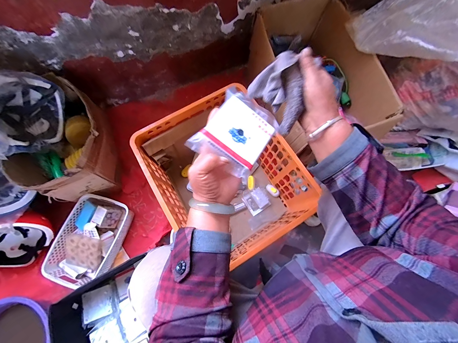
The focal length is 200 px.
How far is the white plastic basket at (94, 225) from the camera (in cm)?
71.6
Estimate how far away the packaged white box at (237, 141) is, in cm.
31.4
